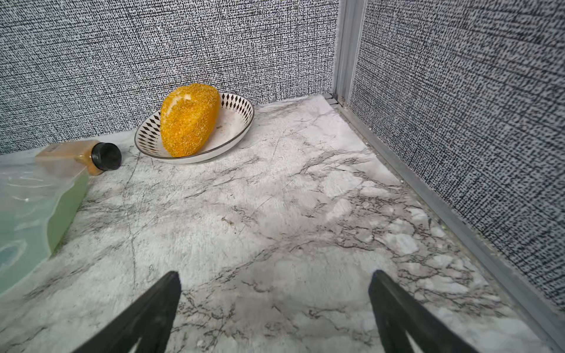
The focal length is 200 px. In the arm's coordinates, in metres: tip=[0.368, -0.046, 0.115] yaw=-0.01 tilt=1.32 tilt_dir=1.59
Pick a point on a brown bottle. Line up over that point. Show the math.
Brown bottle: at (99, 155)
Going straight down, the gripper lands at: (288, 338)
Offset right in the image ≈ -0.279 m
Offset up in the image ≈ 0.202 m
Image right, in the arm's axes = (cos(yaw), sin(yaw)) = (cos(-0.01), sin(-0.01)) = (1.000, -0.010)
Image up, in the arm's axes = (-sin(yaw), cos(yaw)) = (0.010, 1.000)
Move = offset right · image right + offset up · image up = -0.279 · (1.000, -0.010) + 0.202 · (0.010, 1.000) = (-0.277, 0.205) m
Target = tip + move = (0.368, -0.046) + (-0.277, 0.205) = (0.091, 0.159) m
Distance to move = √((-0.277)² + 0.205²) = 0.345 m
Already lined up (within 0.02 m)? 0.345 ≥ 0.02, so no
